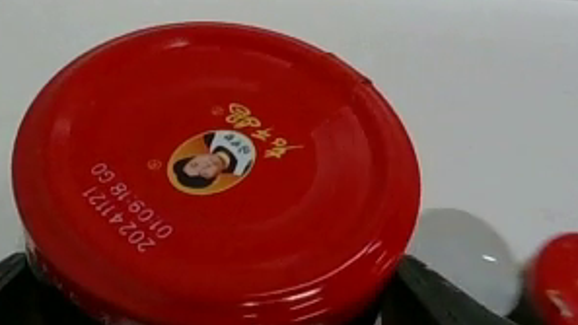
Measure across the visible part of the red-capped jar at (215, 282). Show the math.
Real size ≈ 5.5 cm
Edge pixels: (48, 319), (405, 242)
Size in the image = √((405 - 48)² + (319 - 242)²) = 365 px
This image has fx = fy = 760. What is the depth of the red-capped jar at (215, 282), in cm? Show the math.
Distance = focal length × real size / size in the image = 760 × 5.5 / 365 = 11.5 cm
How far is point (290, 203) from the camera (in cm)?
11.4
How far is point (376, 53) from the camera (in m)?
0.61
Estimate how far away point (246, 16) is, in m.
0.61
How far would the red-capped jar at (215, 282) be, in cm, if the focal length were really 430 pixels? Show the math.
Distance = focal length × real size / size in the image = 430 × 5.5 / 365 = 6.5 cm
